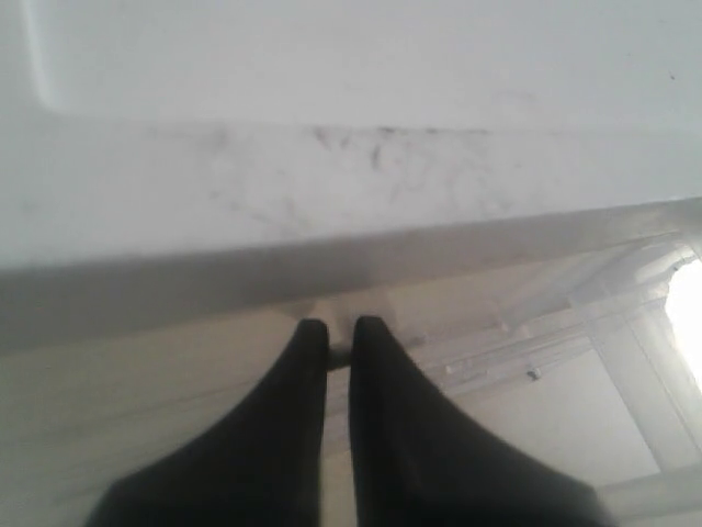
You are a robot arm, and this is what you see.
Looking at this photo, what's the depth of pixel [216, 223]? 6.3 centimetres
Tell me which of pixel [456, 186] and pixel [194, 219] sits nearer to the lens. pixel [194, 219]
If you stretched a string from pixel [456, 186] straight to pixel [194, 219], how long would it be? 4.1 centimetres
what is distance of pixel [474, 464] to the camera 6.2 centimetres
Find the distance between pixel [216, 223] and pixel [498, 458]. 4.3 centimetres
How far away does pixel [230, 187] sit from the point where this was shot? 6.6 centimetres
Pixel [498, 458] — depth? 6.5 centimetres
